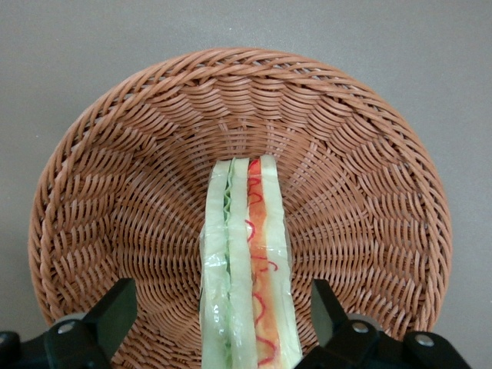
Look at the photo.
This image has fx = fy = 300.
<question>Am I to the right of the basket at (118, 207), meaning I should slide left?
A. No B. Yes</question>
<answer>B.</answer>
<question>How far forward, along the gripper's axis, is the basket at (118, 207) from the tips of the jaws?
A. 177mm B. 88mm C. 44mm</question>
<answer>B.</answer>
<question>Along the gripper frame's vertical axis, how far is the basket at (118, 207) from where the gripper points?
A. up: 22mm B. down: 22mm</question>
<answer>A.</answer>
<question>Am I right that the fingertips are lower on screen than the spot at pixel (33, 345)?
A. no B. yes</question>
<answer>A.</answer>
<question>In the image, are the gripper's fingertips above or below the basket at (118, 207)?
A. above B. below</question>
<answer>B.</answer>
